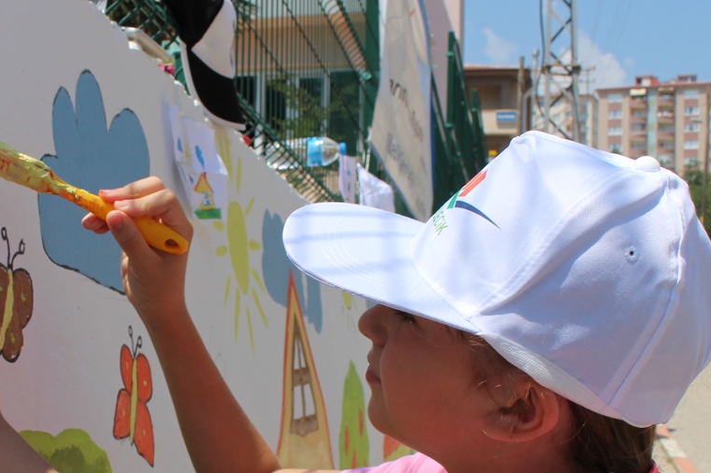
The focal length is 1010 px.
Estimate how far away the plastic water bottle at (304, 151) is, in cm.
392.6
